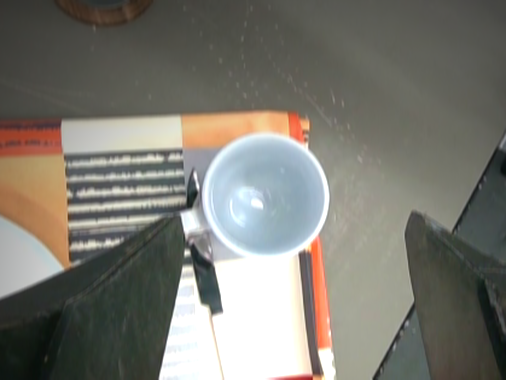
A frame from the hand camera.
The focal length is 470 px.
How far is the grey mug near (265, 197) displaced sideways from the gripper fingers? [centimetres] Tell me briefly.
2.3 cm to the left, approximately.
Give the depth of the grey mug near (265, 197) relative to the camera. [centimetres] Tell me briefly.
Around 38.3 cm.
